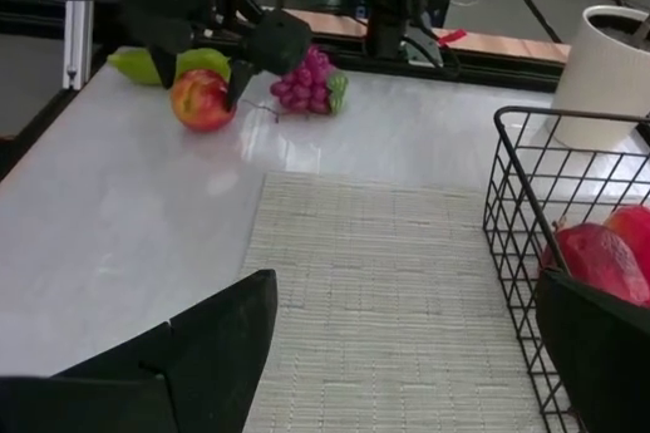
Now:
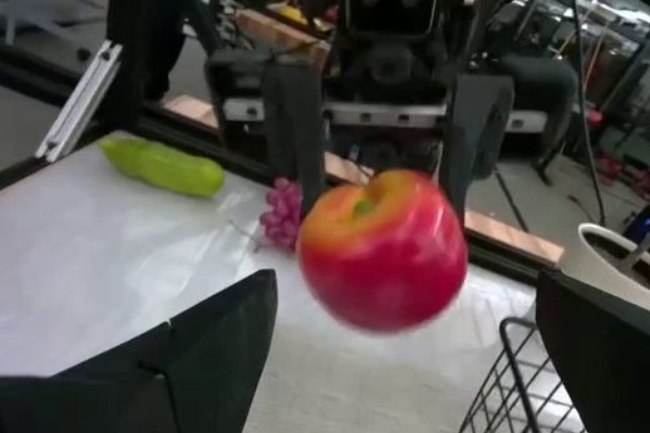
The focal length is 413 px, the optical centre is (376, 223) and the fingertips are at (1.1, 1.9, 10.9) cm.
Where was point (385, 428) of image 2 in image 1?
[418, 233]
